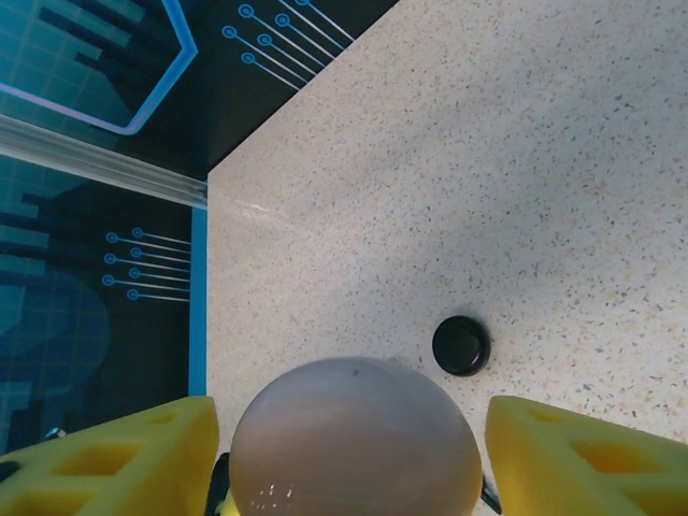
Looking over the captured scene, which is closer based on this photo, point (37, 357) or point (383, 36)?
point (383, 36)

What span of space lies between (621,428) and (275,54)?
0.58m

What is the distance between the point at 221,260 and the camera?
0.68 metres

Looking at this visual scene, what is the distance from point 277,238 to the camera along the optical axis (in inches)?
22.66

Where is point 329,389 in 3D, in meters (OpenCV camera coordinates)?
(-0.003, 0.027, 0.090)

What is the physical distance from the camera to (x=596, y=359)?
0.925 ft

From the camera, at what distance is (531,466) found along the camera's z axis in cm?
7.3

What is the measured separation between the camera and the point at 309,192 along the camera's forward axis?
1.785ft

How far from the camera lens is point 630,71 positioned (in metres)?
0.30

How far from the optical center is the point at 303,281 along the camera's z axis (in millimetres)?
518

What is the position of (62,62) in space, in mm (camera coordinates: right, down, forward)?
(-361, -255, 531)

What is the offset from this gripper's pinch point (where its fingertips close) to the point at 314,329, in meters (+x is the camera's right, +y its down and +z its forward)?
(-0.037, 0.043, 0.395)

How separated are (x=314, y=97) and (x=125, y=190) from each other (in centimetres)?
38.9

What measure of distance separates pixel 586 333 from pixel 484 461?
0.409 ft

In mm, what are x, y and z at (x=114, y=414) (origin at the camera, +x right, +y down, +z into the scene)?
(-339, 223, 611)

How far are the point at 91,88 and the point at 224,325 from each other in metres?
0.38

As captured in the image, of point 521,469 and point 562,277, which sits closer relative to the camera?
point 521,469

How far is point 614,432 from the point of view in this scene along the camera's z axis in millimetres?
71

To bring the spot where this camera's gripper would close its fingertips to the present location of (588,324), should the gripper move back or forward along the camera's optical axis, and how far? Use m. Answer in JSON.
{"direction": "forward", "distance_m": 0.196}

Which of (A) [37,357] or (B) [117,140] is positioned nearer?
(A) [37,357]

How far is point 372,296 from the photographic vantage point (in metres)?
0.43

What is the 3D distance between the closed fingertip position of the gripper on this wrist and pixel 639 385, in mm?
253

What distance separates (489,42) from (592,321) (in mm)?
269

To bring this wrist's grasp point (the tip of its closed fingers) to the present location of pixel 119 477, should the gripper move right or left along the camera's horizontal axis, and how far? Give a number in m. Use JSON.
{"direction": "left", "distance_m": 0.034}

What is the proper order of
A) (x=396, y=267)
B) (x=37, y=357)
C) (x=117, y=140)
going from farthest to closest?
(x=117, y=140) > (x=37, y=357) > (x=396, y=267)

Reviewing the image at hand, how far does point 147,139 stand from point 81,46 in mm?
179

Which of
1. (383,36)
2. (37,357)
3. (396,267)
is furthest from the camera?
(37,357)
